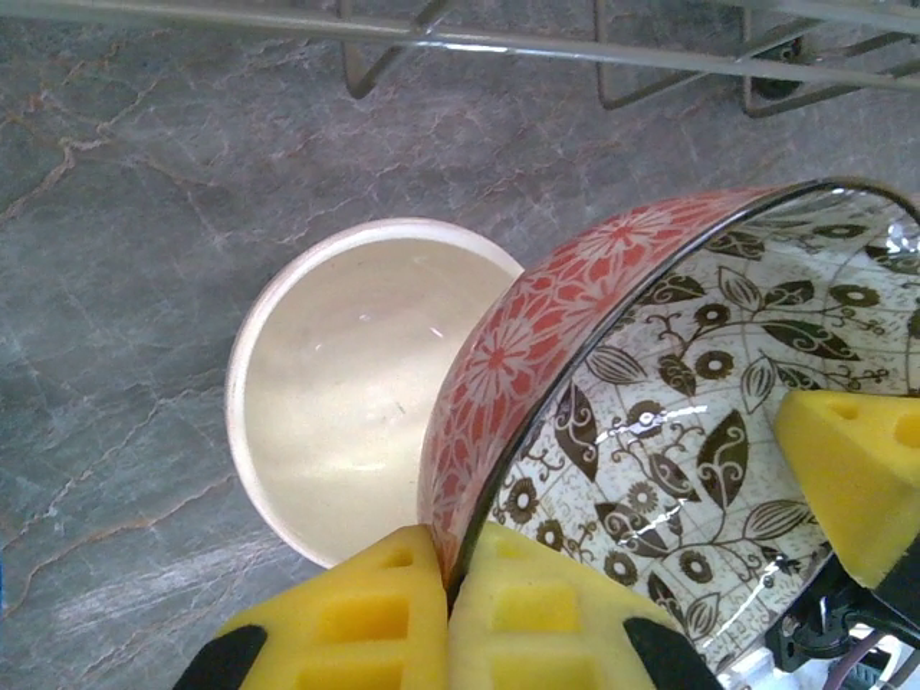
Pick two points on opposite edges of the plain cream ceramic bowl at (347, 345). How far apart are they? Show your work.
Physical size ≈ 10.3 cm
Opposite edges: (281, 537), (414, 219)
Size in the image = sqrt((414 - 281)^2 + (537 - 219)^2) = 345 px
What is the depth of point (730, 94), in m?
0.31
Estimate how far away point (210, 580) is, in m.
0.21
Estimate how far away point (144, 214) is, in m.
0.20
